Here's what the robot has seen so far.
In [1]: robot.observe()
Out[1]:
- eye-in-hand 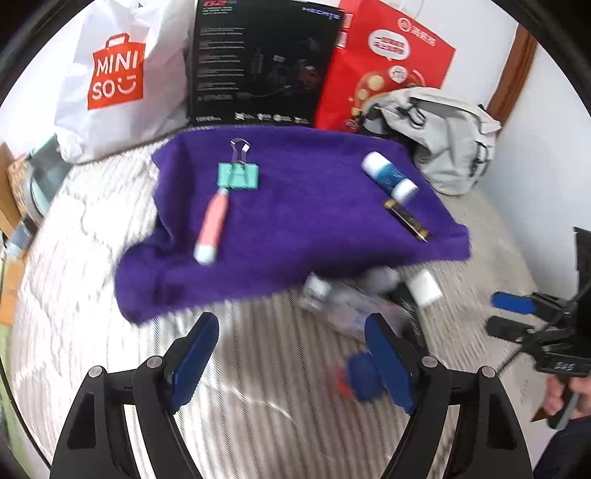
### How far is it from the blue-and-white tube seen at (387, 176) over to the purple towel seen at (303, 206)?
0.127 metres

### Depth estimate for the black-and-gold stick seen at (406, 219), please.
0.248 metres

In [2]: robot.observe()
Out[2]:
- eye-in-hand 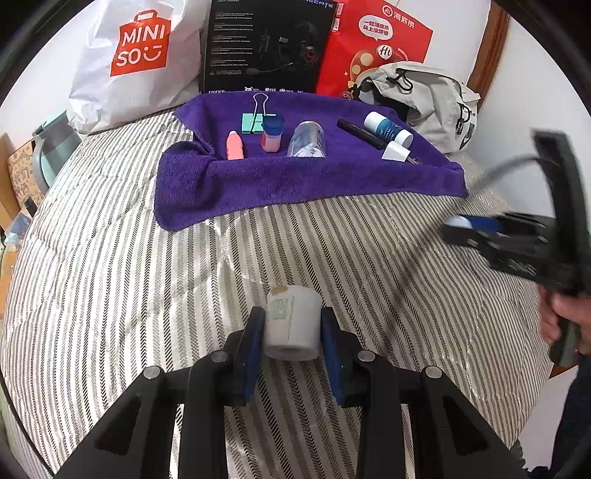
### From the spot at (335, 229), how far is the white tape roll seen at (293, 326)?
0.099 metres

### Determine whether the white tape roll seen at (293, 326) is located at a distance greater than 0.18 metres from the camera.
No

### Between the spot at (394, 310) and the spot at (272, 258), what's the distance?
0.092 metres

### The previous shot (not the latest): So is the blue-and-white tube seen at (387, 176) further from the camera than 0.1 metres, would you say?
Yes

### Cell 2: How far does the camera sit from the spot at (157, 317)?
0.114 metres

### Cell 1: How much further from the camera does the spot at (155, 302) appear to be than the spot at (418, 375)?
0.073 metres

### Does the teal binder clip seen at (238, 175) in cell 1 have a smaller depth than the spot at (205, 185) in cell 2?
No

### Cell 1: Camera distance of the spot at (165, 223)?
0.159 metres

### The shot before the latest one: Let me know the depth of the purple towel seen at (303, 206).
0.237 metres

